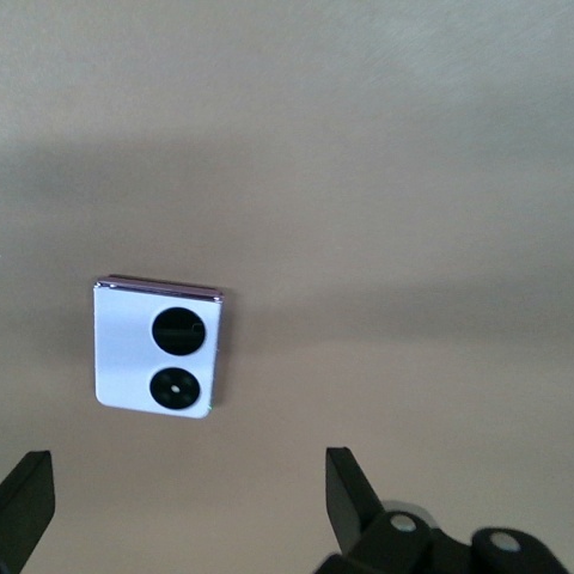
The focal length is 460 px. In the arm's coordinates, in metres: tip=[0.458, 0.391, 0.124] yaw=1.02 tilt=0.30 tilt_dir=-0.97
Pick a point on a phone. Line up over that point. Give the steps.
Phone: pixel (158, 347)
Going straight down, the gripper lands at: (222, 324)
Offset right in the picture ≈ -0.036 m
Offset up in the picture ≈ -0.015 m
Picture right, in the arm's axes = (cos(yaw), sin(yaw)) = (cos(1.02), sin(1.02)) = (0.523, 0.852)
Picture up, in the arm's axes = (-sin(yaw), cos(yaw)) = (-0.852, 0.523)
Move = offset right × picture right + offset up × picture up = -0.036 × (0.523, 0.852) + (-0.015) × (-0.852, 0.523) = (-0.006, -0.039) m
New position = tip + move = (0.458, 0.391) + (-0.006, -0.039) = (0.452, 0.352) m
Length of the move = √((-0.006)² + (-0.039)²) = 0.039 m
Lined up before moving (within 0.02 m)? 0.039 ≥ 0.02, so no
